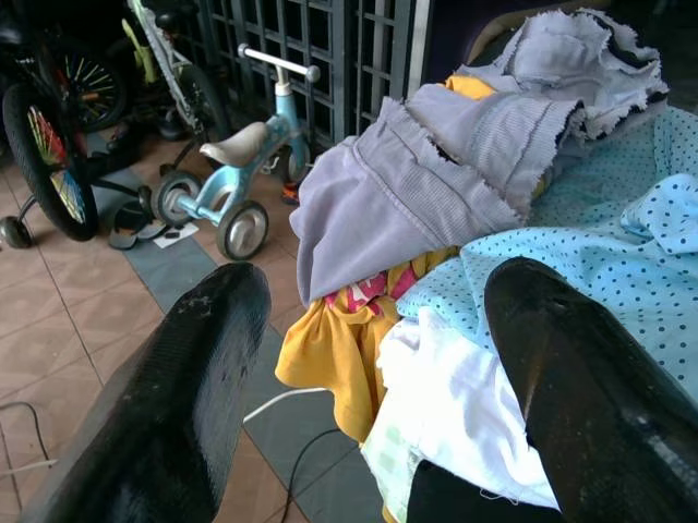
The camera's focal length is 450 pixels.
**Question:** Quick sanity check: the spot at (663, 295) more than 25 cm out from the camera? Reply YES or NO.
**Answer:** NO

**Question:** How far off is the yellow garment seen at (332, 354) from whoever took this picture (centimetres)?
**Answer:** around 33.6 cm

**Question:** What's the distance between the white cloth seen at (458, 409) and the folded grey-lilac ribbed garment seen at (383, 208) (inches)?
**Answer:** around 5.6 in

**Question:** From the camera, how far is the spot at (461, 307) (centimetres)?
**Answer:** around 21.8 cm

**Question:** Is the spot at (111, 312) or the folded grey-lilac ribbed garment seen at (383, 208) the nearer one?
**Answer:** the folded grey-lilac ribbed garment seen at (383, 208)

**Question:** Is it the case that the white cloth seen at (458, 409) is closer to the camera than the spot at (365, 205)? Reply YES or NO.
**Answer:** YES

